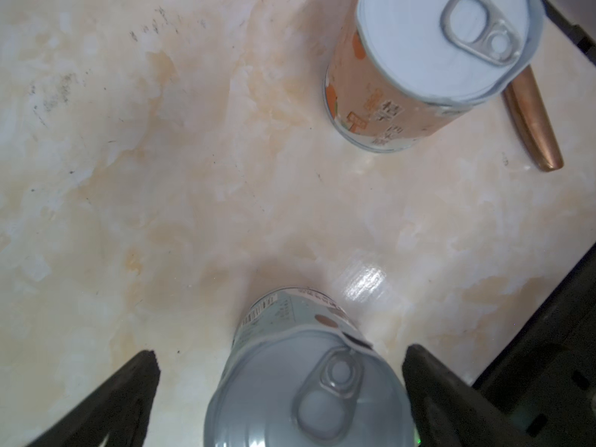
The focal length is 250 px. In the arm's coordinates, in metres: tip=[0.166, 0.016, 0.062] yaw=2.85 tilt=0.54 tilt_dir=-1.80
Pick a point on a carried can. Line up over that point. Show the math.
Carried can: pixel (308, 393)
Spot straight below the gripper: (276, 360)
Gap right in the picture ≈ 0.011 m
Gap up in the picture ≈ -0.010 m
Picture right, in the arm's axes = (cos(yaw), sin(yaw)) = (cos(2.85), sin(2.85)) = (-0.958, 0.287)
Picture up, in the arm's axes = (-sin(yaw), cos(yaw)) = (-0.287, -0.958)
Move = gap right · picture right + gap up · picture up = 0.011 · (-0.958, 0.287) + (-0.010) · (-0.287, -0.958) = (-0.008, 0.013) m
New position = tip + move = (0.166, 0.016) + (-0.008, 0.013) = (0.158, 0.029) m
Distance to move = √((-0.008)² + 0.013²) = 0.015 m
Lined up before moving (within 0.02 m)? 0.015 < 0.02, so yes
